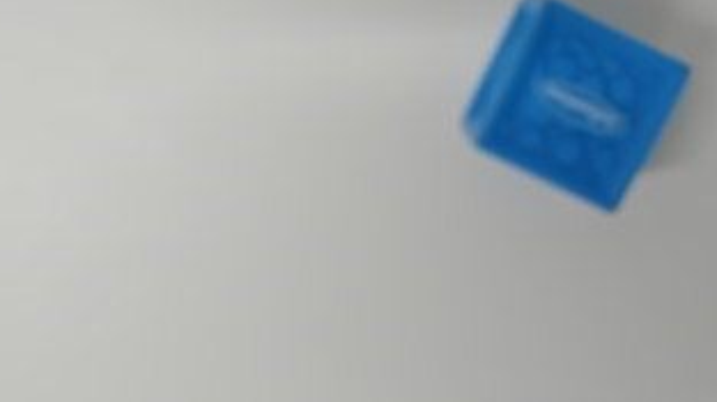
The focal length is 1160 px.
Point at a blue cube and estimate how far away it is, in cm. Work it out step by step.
Position in the image: (575, 99)
Edge pixels: (538, 174), (611, 28)
Apparent span = √((611 − 538)² + (174 − 28)²) = 163 px
Physical span ≈ 5.2 cm
Depth = focal length × physical span / apparent span = 1160 × 5.2 / 163 = 37.0 cm
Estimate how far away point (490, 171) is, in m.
0.432
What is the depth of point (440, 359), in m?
0.449
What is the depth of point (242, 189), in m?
0.431
